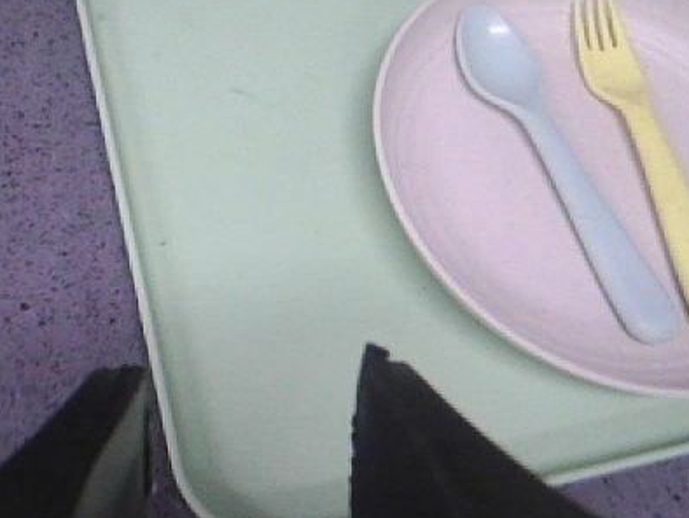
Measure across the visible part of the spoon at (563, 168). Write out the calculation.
True span ≈ 15.7 cm
Endpoints: (463, 11), (671, 337)
Apparent span = sqrt((671 - 463)^2 + (337 - 11)^2) = 387 px
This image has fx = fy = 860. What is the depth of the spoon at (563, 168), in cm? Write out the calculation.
Depth = focal length * true span / apparent span = 860 * 15.7 / 387 = 34.9 cm
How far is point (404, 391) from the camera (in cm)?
10.7
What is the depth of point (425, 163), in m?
0.348
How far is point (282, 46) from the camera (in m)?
0.375
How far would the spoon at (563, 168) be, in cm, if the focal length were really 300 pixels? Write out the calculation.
Depth = focal length * true span / apparent span = 300 * 15.7 / 387 = 12.2 cm
